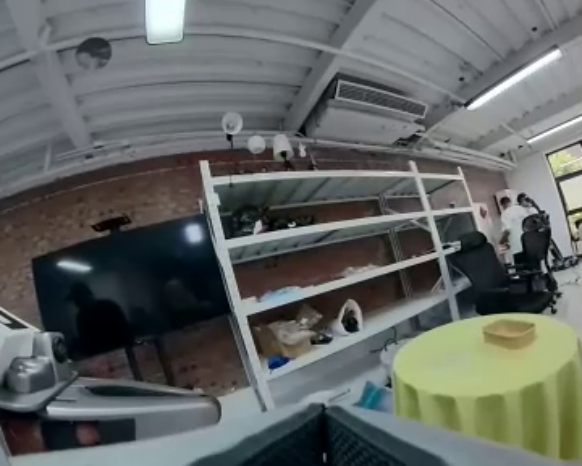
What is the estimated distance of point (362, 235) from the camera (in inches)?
103.47

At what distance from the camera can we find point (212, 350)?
1.848 m

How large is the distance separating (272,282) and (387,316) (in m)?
1.080

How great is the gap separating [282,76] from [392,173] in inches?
54.06

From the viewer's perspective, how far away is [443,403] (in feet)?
1.417

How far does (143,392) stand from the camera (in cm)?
14.3

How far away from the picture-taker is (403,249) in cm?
285.2

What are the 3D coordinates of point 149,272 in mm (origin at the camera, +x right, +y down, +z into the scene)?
(-919, 225, 1490)

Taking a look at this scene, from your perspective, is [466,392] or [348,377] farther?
[348,377]

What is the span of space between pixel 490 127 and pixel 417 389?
16.668ft

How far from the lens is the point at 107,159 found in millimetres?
1974

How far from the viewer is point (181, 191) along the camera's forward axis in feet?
7.257

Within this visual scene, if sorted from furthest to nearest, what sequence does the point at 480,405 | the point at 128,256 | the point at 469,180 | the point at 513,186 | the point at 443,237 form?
the point at 513,186, the point at 469,180, the point at 443,237, the point at 128,256, the point at 480,405

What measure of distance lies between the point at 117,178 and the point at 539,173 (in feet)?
24.974

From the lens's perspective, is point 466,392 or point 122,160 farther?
point 122,160

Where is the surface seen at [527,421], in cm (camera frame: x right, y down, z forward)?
(52.8, 39.4, 29.3)

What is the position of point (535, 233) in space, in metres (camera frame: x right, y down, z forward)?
(2.609, -0.130, 1.941)

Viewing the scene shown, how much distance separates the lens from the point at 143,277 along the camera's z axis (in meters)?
1.471

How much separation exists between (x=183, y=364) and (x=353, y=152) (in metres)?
2.968

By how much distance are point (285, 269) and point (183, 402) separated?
2.183 meters

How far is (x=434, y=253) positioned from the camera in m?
2.145

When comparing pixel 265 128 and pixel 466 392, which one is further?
pixel 265 128

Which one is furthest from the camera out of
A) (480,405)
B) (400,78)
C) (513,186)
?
(513,186)
